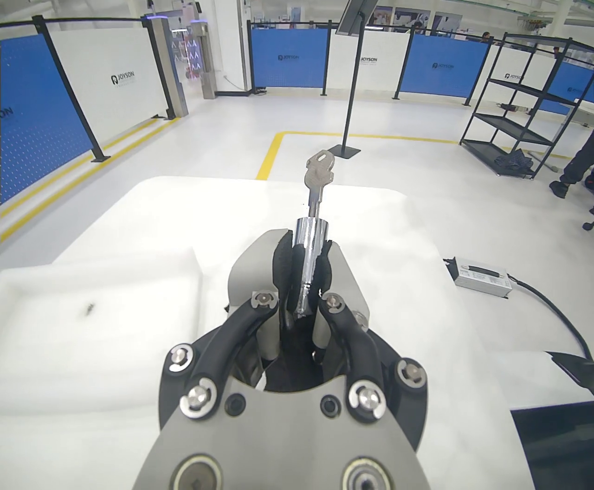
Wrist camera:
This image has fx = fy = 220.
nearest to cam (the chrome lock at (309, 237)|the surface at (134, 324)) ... chrome lock at (309, 237)
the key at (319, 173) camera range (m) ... 0.13
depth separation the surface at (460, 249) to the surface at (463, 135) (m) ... 1.17
